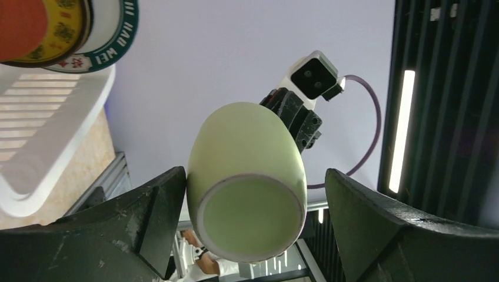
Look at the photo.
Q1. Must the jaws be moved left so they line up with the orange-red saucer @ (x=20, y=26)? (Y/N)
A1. Y

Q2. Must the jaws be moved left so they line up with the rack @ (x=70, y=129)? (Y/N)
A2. Y

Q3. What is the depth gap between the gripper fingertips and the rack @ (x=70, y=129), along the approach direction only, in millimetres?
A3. 107 millimetres

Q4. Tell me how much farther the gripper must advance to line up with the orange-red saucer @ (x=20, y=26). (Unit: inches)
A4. 7.7 inches

